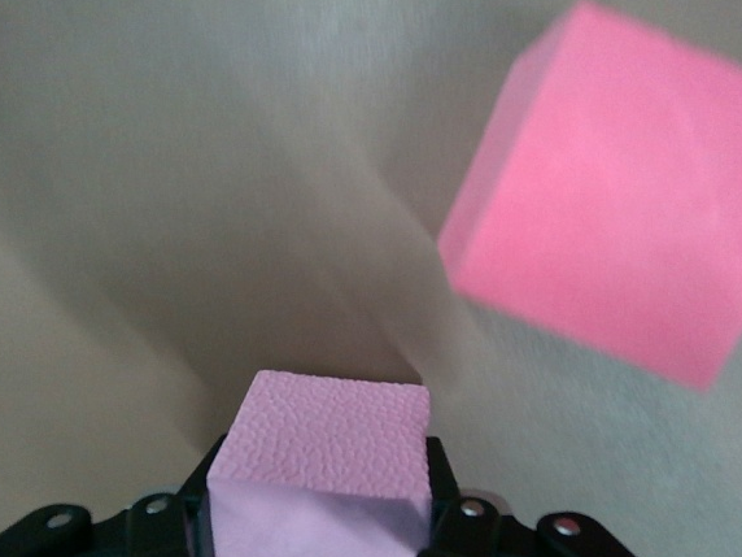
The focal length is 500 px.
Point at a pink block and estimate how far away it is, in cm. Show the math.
Position in the image: (609, 222)
Edges: (572, 338), (696, 48)
Span in the image = sqrt((696 - 572)^2 + (338 - 48)^2) = 315 px
True span: about 5.9 cm
Depth = focal length * true span / span in the image = 500 * 5.9 / 315 = 9.4 cm
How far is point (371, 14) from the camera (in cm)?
15.0
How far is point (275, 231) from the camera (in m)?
0.17
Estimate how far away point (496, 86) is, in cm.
15.2
